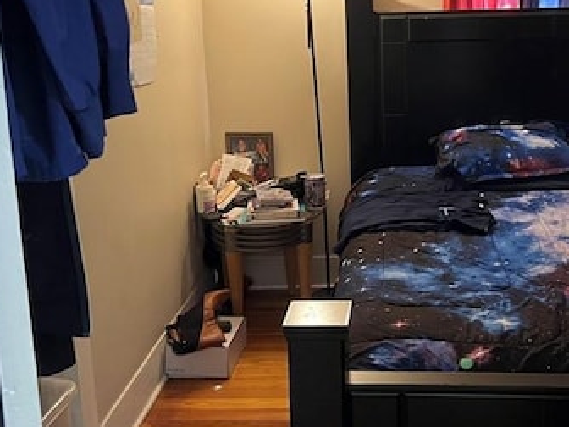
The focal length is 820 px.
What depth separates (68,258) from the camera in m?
1.38

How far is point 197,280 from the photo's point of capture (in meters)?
3.72

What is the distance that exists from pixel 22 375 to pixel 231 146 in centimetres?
332

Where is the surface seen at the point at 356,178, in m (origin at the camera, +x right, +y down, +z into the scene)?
(0.33, -0.16, 3.75)

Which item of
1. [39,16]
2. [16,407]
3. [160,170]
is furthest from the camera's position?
[160,170]

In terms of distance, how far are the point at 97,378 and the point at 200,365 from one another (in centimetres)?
65

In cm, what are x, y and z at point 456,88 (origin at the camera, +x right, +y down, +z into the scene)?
(76, -55, 357)

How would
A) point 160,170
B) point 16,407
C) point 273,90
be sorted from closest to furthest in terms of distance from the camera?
1. point 16,407
2. point 160,170
3. point 273,90

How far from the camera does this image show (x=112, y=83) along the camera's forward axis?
1193 millimetres

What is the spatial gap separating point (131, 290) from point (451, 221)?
3.59 ft

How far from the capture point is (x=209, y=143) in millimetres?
3911

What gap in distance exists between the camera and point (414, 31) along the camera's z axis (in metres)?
3.53

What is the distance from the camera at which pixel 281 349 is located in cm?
339

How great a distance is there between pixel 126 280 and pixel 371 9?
1616 millimetres

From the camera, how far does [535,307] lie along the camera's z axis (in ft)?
6.44

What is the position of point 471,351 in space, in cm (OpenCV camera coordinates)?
(42, 31, 184)

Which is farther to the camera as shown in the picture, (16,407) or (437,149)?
(437,149)

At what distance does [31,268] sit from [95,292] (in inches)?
46.8

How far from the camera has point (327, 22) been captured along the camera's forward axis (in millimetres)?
3718

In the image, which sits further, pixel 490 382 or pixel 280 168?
pixel 280 168

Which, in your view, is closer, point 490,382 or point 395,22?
point 490,382

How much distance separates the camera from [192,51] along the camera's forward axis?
3.61 metres

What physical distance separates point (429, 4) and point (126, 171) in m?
1.66
